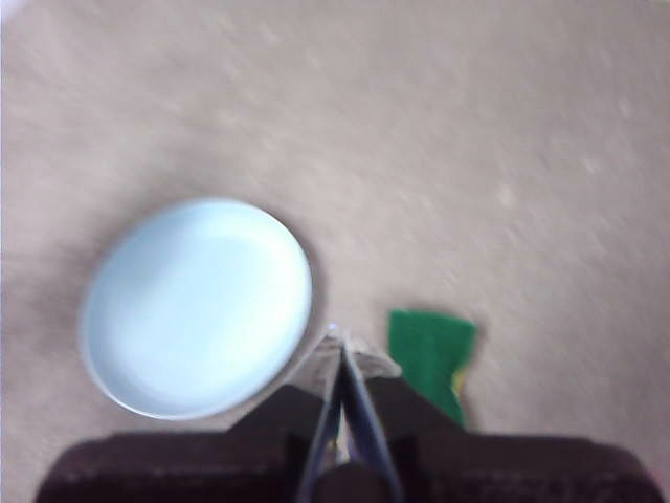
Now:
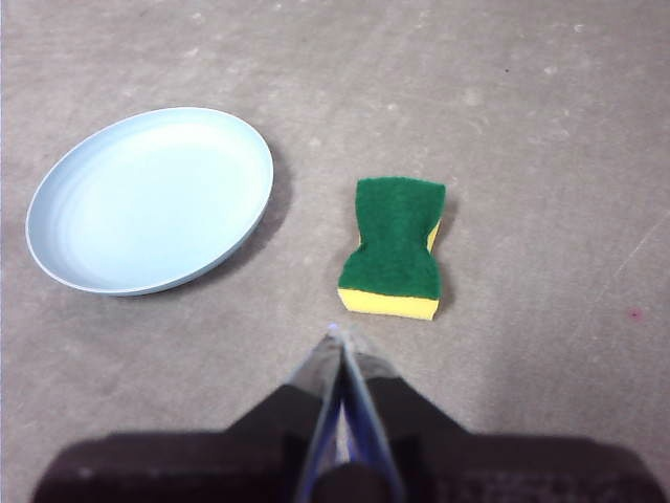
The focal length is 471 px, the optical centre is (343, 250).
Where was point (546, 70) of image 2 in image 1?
[588, 166]
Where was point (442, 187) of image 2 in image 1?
[470, 325]
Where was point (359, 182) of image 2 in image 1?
[392, 314]
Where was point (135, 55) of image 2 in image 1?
[173, 121]
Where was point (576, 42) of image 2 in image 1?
[623, 130]
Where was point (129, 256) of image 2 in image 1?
[175, 368]
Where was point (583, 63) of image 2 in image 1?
[628, 159]
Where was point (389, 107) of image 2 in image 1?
[425, 203]
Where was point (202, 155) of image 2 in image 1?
[241, 254]
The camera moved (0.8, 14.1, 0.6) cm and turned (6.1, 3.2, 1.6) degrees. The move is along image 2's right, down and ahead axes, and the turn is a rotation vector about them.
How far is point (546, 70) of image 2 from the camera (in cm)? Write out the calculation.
Match in image 1: (588, 166)
Lens distortion: small
With the camera's turn undone = (588, 166) rotated by (-6.1, -3.2, -1.6) degrees = (551, 212)
Shift in y = 212 - 70 = 142 px
Pixels from centre = 212 - 250 = -38 px
Depth = (focal length * move down - pixels from centre * move ahead) / shift = (471 * 14.1 - (-38) * 0.6) / 142 = (6641.1 - (-22.8)) / 142 = 6663.9 / 142 = 46.9 cm
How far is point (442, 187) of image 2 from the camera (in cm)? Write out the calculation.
Match in image 1: (470, 325)
Lens distortion: small
With the camera's turn undone = (470, 325) rotated by (-6.1, -3.2, -1.6) degrees = (447, 373)
Shift in y = 373 - 187 = 186 px
Pixels from centre = 373 - 250 = 123 px
Depth = (focal length * move down - pixels from centre * move ahead) / shift = (471 * 14.1 - 123 * 0.6) / 186 = (6641.1 - 73.8) / 186 = 6567.3 / 186 = 35.3 cm
